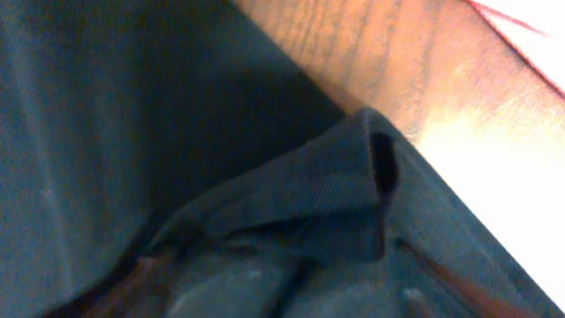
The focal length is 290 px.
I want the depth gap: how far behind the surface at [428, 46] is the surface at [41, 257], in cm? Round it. 5
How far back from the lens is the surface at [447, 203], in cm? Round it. 10
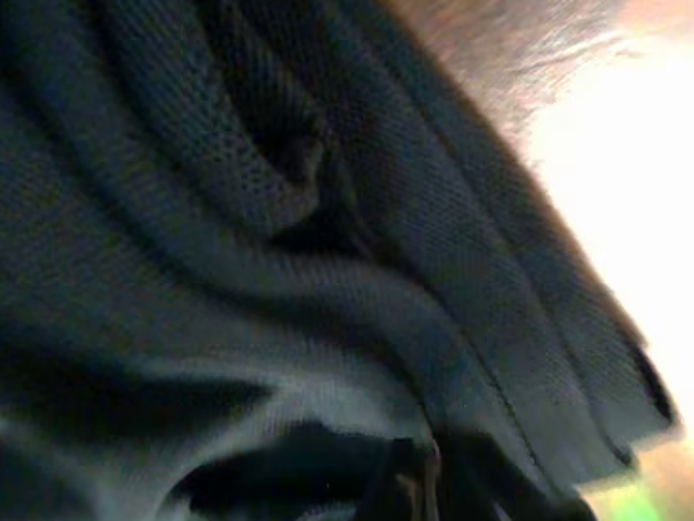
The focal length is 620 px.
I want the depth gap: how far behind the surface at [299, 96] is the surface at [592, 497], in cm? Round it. 5
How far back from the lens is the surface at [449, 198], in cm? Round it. 8
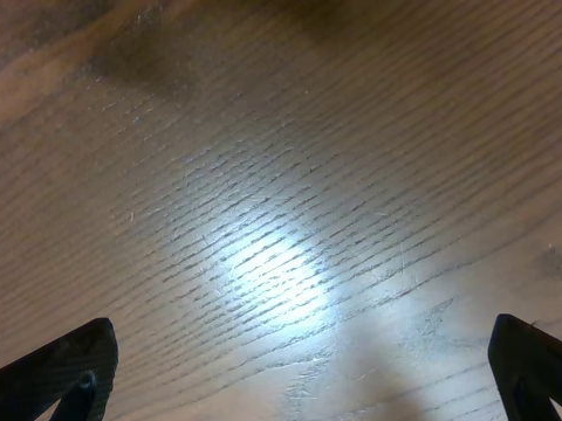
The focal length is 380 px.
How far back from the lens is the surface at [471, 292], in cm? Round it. 19
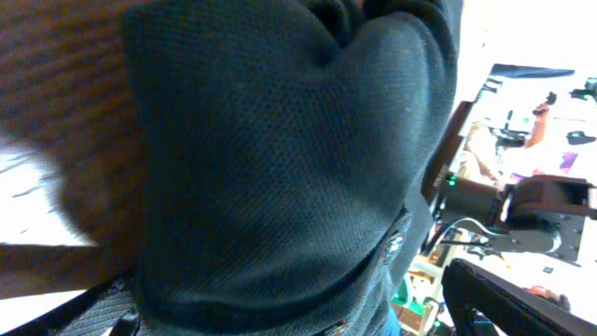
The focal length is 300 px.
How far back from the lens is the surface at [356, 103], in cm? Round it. 6
